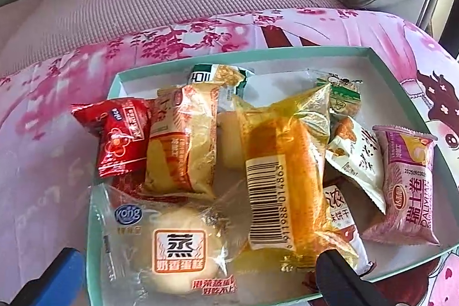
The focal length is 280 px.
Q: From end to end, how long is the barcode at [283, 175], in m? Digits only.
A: 0.048
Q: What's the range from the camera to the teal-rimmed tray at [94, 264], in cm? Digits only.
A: 17.8
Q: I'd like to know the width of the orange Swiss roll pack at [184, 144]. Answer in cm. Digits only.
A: 4.7
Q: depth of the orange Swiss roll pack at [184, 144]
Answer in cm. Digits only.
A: 18.0
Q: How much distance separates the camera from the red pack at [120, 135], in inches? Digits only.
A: 7.7
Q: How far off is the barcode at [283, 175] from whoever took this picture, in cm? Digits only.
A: 13.2
